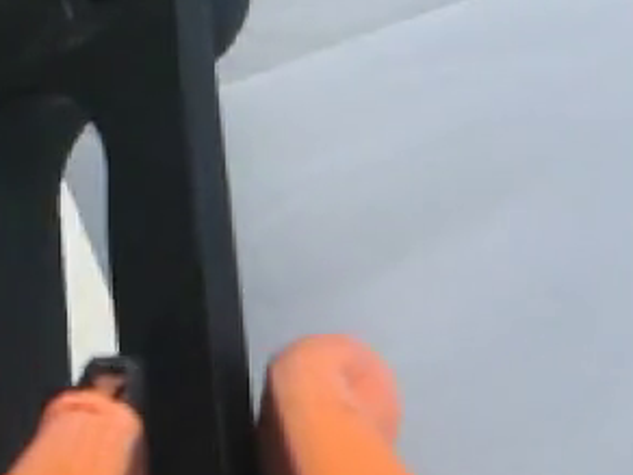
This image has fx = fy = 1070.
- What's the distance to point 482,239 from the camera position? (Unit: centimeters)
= 41.4
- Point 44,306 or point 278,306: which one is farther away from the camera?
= point 278,306
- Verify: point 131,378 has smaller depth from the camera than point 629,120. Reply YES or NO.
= YES
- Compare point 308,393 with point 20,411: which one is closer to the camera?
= point 308,393
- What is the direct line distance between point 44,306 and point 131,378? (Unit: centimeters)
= 3.4
